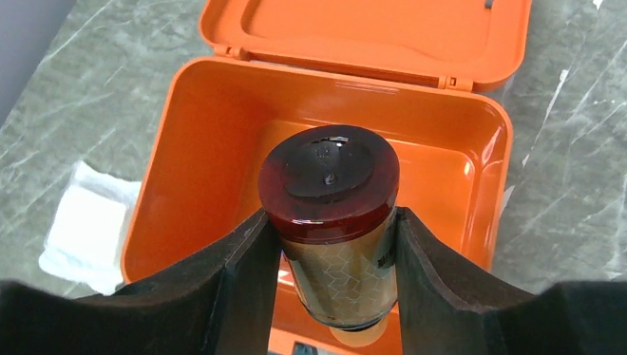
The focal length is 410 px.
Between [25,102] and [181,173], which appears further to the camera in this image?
[25,102]

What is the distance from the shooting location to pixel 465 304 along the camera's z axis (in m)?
0.06

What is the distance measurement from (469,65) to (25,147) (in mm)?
466

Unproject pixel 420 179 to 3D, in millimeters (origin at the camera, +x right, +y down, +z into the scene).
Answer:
(92, 2, 346)

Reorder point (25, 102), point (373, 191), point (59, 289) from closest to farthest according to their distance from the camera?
1. point (373, 191)
2. point (59, 289)
3. point (25, 102)

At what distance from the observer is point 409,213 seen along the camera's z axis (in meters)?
0.13

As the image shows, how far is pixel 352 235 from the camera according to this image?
11.9cm

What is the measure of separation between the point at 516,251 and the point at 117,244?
1.162ft

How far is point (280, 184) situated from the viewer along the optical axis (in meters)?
0.13

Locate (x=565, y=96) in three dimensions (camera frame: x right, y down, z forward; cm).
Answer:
(21.2, -6.8, 32.4)

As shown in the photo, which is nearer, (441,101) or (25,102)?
(441,101)

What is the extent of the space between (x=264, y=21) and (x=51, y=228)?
11.63 inches

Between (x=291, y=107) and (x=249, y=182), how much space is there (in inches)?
3.31

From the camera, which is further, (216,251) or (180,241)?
(180,241)

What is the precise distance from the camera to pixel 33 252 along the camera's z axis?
44.7 cm

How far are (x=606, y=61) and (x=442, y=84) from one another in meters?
0.20

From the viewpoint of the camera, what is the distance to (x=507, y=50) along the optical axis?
235 mm

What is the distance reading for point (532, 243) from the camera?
12.45 inches

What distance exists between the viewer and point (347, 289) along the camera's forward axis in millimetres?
137

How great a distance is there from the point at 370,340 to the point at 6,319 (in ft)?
0.54

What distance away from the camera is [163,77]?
43.6 cm

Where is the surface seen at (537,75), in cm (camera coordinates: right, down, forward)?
(19.2, -8.8, 33.2)

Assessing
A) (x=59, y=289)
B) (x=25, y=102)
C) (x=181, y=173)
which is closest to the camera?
(x=181, y=173)
